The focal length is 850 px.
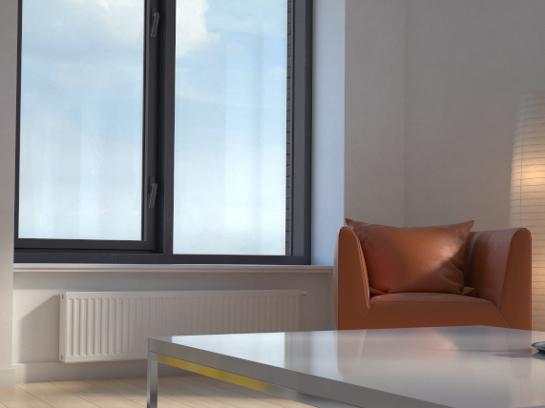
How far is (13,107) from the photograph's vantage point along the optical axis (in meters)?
4.05

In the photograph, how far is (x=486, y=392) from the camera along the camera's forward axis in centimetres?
128

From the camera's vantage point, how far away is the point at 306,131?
534cm

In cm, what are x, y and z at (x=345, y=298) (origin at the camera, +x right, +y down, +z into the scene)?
(34, 44, 394)

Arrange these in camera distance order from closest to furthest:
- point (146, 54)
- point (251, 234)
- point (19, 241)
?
point (19, 241), point (146, 54), point (251, 234)

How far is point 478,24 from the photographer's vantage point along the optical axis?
206 inches

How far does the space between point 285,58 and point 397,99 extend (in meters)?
0.75

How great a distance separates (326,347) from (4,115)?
2.67 metres

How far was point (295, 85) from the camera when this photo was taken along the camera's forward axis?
544 cm

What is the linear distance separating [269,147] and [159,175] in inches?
31.9

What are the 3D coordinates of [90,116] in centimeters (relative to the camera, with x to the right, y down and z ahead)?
(-103, -49, 474)

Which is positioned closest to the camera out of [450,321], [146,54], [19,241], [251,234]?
[450,321]

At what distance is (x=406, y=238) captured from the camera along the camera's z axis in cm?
435

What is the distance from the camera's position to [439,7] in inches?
209

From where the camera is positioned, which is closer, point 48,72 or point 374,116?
point 48,72

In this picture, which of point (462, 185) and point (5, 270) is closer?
point (5, 270)

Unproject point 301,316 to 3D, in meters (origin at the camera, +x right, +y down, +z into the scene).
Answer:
(0.17, 0.67, 5.02)

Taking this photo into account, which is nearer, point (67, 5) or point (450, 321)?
point (450, 321)

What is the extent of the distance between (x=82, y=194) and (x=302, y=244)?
1.42 metres

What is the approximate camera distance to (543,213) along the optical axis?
15.0ft

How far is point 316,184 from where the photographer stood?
17.4ft

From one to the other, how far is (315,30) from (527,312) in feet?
7.58

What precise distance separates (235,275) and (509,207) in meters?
1.68
